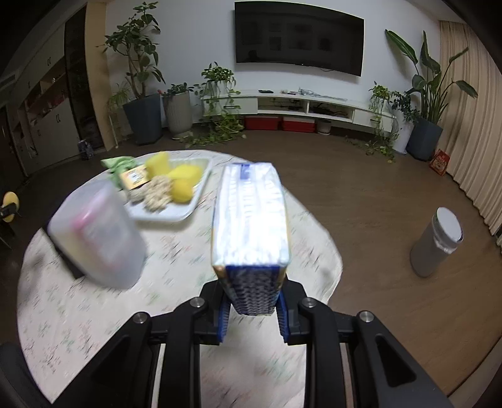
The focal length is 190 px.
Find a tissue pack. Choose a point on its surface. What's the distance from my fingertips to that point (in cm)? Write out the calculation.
Where the fingertips would meet: pixel (253, 271), depth ≈ 12.9 cm
Tissue pack: pixel (251, 217), depth ≈ 6.2 cm
Forward = object depth - fingertip depth = 6.2 - 12.9 = -6.7 cm
Right of the fingertips ≈ -0.1 cm
Down from the fingertips ≈ -3.7 cm
Distance = √(forward² + right² + down²) = √((-6.7)² + (-0.1)² + (-3.7)²) = 7.7 cm
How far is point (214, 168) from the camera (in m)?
0.43
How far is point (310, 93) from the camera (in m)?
1.61
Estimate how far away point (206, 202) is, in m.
0.34
